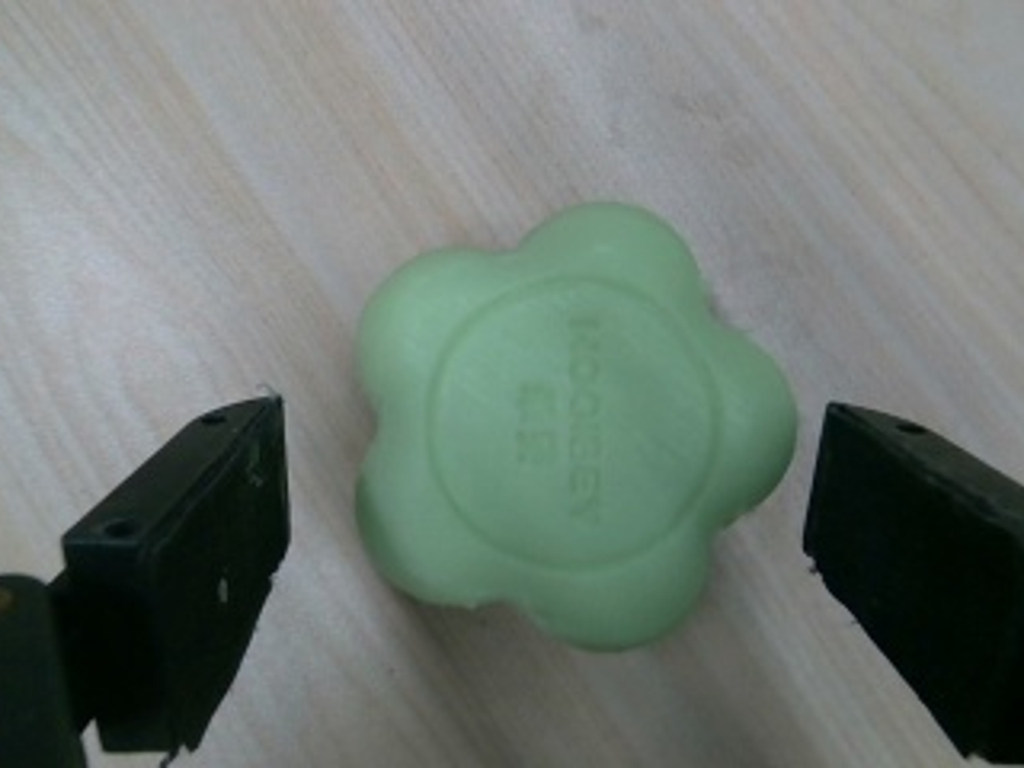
Q1. Guess how far the green soap is from the lens.
A1. Around 3.7 in.

Q2. Grasp planning: width of the green soap?
A2. Around 2.3 in.

